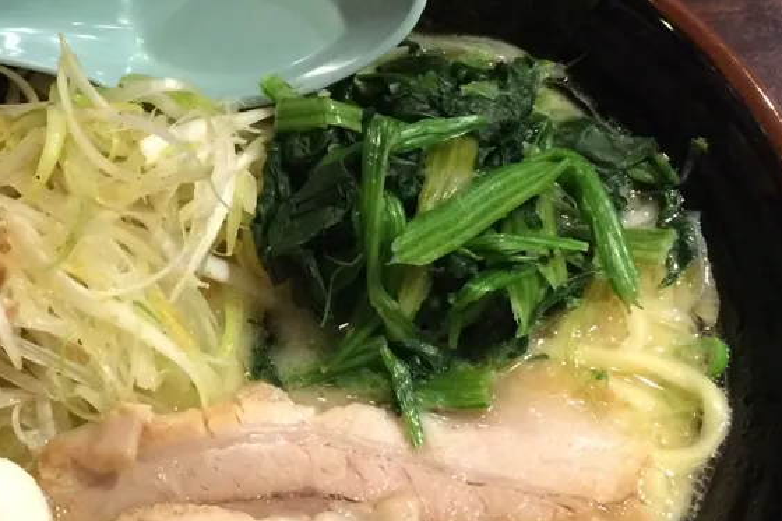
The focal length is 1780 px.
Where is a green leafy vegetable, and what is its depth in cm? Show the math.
Location: (450, 219)
Edges: (257, 249), (676, 186)
Size in the image = √((676 - 257)² + (249 - 186)²) = 424 px
Real size ≈ 8.9 cm
Distance from the camera = focal length × real size / size in the image = 1780 × 8.9 / 424 = 37.4 cm
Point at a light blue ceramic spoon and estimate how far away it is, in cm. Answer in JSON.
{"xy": [112, 4], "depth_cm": 40.9}
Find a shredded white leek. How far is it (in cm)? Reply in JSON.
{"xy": [35, 271], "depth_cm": 37.8}
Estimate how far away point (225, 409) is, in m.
0.366
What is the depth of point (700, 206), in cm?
38.3
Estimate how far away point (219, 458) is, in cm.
36.2
